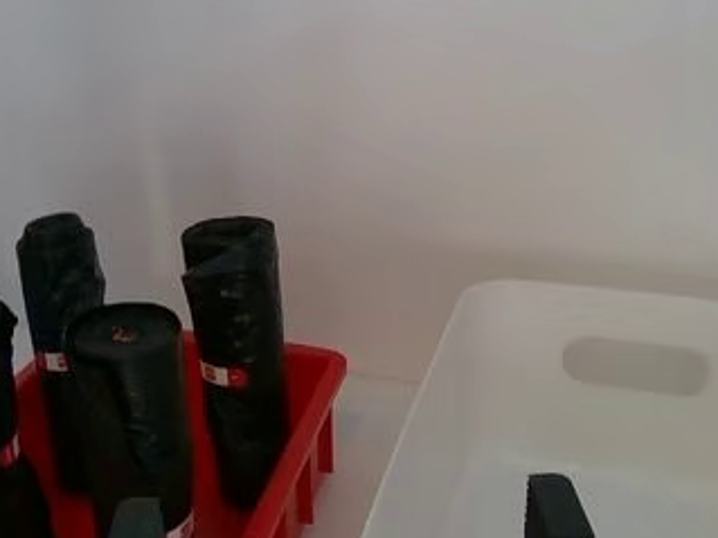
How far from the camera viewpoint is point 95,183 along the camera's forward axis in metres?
0.62

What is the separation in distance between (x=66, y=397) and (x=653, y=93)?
369 mm

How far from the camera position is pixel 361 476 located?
0.53 meters

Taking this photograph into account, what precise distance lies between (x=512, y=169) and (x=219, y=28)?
0.20 meters

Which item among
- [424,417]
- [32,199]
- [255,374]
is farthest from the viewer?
[32,199]

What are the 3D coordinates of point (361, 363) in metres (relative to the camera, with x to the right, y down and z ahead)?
(0.001, 0.066, 0.630)

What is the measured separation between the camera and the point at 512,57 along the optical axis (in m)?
0.52

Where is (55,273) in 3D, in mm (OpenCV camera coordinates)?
(-154, 2, 444)

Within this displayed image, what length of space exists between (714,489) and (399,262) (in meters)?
0.23

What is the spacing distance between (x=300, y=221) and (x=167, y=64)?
136 millimetres

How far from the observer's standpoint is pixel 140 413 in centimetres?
33.8

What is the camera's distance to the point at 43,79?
1.969 ft

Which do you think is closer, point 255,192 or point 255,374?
point 255,374

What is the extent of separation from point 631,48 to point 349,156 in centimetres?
18.1

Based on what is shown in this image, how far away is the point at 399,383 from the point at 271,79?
0.740 feet

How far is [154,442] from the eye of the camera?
34.3 centimetres

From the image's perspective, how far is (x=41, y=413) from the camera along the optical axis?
0.49 meters

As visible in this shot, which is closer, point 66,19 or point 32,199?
point 66,19

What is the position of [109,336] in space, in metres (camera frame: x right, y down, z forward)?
(-0.097, 0.026, 0.343)

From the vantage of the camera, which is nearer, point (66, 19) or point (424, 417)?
point (424, 417)

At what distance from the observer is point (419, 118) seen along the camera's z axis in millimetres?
548

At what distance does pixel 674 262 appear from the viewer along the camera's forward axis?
1.785ft

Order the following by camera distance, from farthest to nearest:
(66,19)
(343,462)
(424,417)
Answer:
(66,19) → (343,462) → (424,417)
